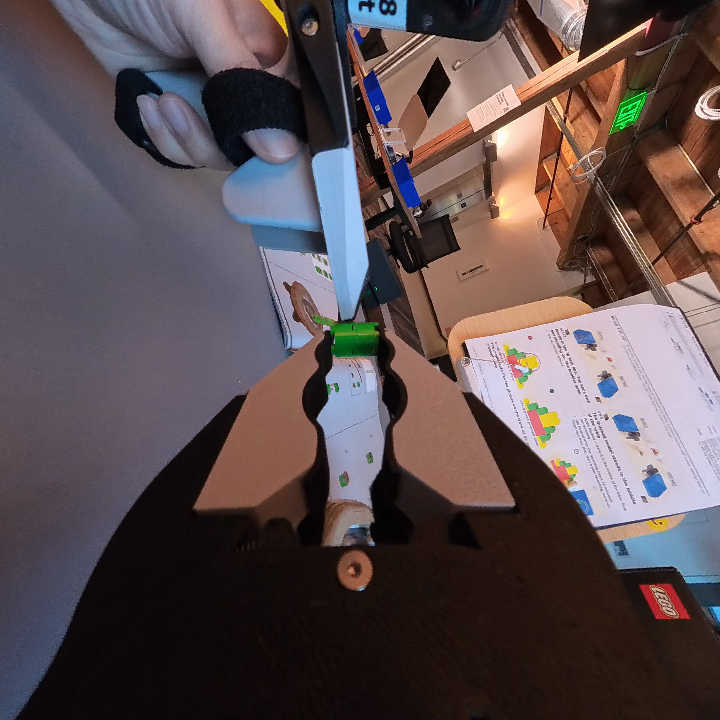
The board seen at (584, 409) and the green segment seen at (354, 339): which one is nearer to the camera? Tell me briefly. The green segment is closer to the camera.
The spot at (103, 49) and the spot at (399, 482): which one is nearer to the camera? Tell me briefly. The spot at (399, 482) is closer to the camera.
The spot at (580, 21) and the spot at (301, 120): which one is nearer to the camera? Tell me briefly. The spot at (301, 120) is closer to the camera.
